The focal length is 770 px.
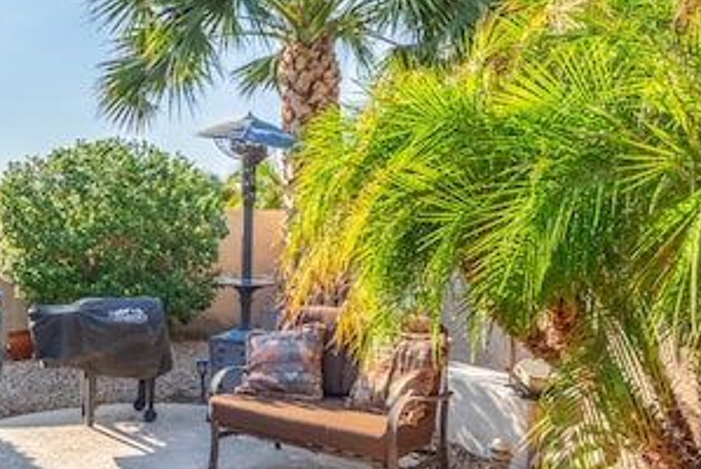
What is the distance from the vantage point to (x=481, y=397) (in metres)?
6.01

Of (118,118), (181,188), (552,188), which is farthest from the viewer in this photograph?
(181,188)

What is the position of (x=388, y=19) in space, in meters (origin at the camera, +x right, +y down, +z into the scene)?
(0.32, -1.94, 7.01)

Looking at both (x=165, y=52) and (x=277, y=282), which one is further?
(x=277, y=282)

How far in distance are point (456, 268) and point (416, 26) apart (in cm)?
384

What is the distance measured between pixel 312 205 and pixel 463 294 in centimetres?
85

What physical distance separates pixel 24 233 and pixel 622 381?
24.4ft

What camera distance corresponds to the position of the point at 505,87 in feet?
11.5

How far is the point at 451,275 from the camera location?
3.56 m

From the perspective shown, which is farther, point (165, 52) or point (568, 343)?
point (165, 52)

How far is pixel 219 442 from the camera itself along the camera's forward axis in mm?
5846

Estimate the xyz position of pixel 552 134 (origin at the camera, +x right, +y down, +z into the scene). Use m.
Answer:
(0.81, -0.41, 3.24)

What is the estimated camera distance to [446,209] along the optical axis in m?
3.48

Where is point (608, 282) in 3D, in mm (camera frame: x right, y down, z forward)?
(1060, 198, 3358)

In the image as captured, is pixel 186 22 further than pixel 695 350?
Yes

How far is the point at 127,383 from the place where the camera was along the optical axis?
7.87m

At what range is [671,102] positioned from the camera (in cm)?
313

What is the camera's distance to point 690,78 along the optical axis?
10.5ft

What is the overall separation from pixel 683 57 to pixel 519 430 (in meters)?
3.21

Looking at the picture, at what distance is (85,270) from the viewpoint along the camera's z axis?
8916mm

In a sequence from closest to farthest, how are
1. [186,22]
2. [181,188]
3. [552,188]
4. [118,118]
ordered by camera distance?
[552,188], [186,22], [118,118], [181,188]

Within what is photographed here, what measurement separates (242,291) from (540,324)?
12.6ft

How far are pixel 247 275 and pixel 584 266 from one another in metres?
4.94
